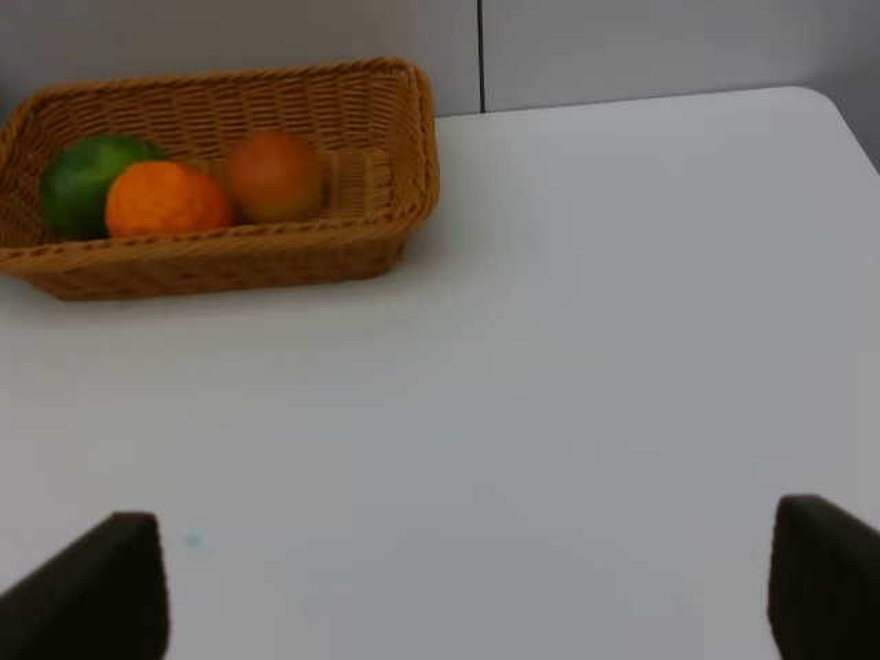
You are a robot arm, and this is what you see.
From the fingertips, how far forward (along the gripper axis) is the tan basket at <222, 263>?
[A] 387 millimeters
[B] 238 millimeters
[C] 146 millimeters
A
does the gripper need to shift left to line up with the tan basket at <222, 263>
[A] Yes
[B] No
A
